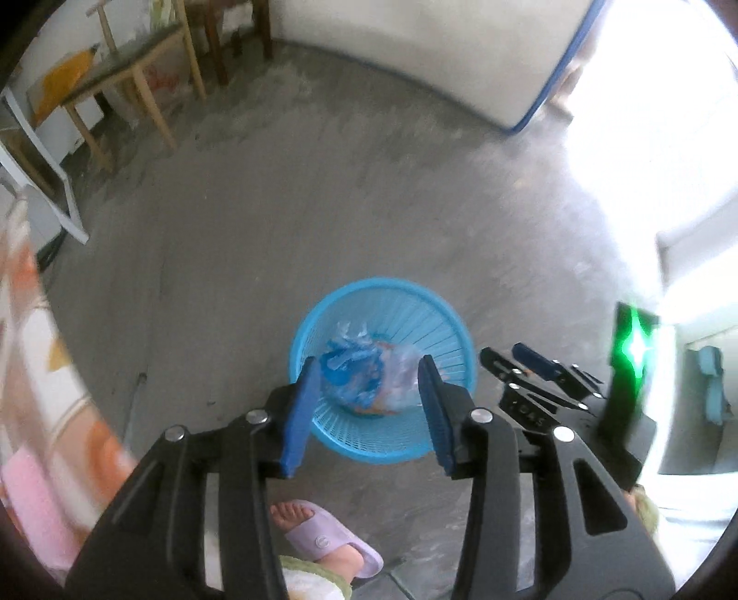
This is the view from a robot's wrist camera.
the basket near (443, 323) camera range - 395 mm
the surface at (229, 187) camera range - 680 mm
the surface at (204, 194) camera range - 667 mm
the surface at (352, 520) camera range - 461 mm
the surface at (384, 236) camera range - 672 mm
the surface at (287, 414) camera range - 85 mm
